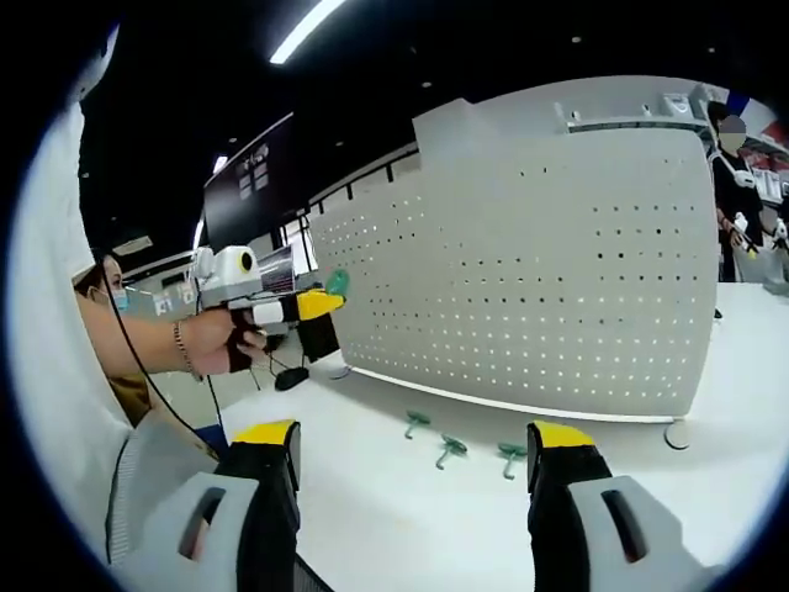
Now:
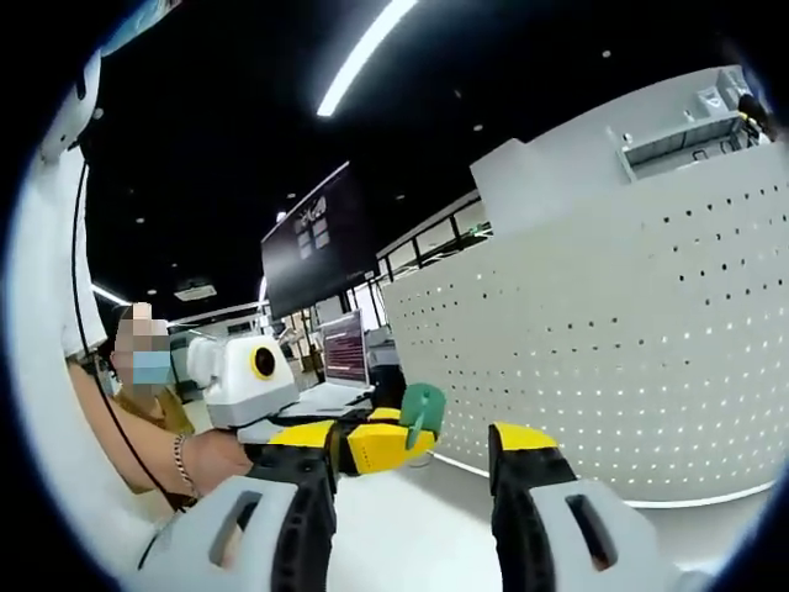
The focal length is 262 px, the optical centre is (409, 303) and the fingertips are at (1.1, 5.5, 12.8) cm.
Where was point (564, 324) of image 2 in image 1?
[476, 261]
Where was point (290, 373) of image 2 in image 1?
[258, 272]
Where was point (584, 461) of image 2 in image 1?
[499, 379]
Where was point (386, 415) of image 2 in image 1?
[318, 290]
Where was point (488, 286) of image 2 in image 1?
[412, 219]
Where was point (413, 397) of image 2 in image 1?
[331, 278]
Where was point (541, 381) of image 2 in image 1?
[454, 307]
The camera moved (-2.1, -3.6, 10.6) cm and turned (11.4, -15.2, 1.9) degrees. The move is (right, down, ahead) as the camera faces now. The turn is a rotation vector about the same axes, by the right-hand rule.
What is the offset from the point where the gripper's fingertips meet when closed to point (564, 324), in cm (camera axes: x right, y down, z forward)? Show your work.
Match in image 1: (476, 261)
Lens distortion: too large to triangulate
Depth by eye ≈ 24.1 cm
Right of the camera ≈ 16.3 cm
Down from the camera ≈ 2.3 cm
From the fingertips = (right, down, depth) - fingertips = (16.3, 2.3, 24.1) - (1.1, 5.5, 12.8) = (15.2, -3.2, 11.3) cm
Between the fingers? no
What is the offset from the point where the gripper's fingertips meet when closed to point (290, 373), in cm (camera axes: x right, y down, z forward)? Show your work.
Match in image 1: (258, 272)
Lens distortion: too large to triangulate
Depth by eye ≈ 19.8 cm
Right of the camera ≈ -10.0 cm
Down from the camera ≈ 5.9 cm
From the fingertips = (right, down, depth) - fingertips = (-10.0, 5.9, 19.8) - (1.1, 5.5, 12.8) = (-11.1, 0.4, 7.0) cm
Between the fingers? no
